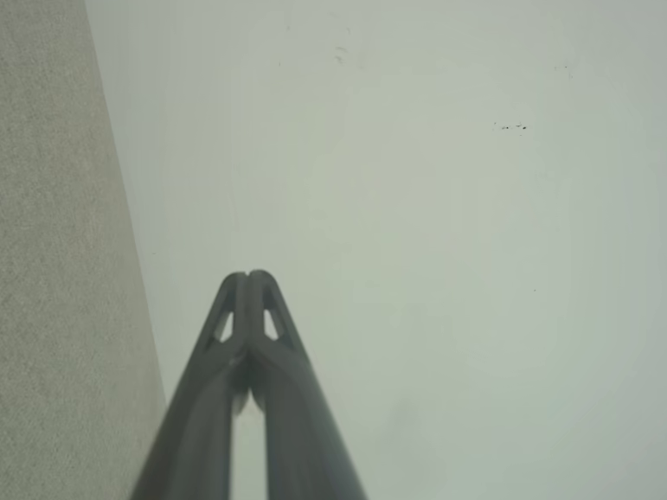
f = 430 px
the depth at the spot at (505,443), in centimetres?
105.2 centimeters

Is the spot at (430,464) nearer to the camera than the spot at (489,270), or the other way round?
the spot at (489,270)

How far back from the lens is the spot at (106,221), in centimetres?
34.0 centimeters

